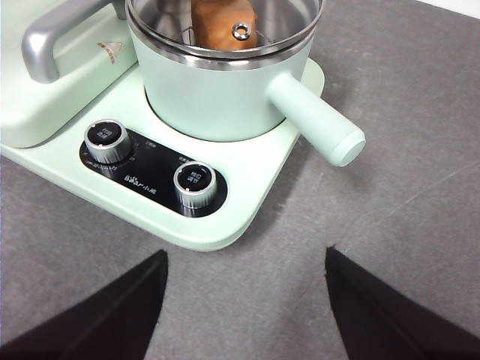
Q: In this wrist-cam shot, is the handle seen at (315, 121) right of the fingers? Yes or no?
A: Yes
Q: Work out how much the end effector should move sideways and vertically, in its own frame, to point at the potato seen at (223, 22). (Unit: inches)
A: It's 0.7 inches to the left and 3.6 inches up in the gripper's frame.
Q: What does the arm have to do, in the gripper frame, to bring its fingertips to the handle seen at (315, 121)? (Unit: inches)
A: The TCP reaches the handle seen at (315, 121) after a tool-frame translation of 2.0 inches to the right, 0.9 inches up and 5.6 inches forward.
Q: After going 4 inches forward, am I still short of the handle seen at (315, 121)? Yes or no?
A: Yes
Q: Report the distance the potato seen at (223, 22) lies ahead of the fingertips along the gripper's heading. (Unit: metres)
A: 0.206 metres more.
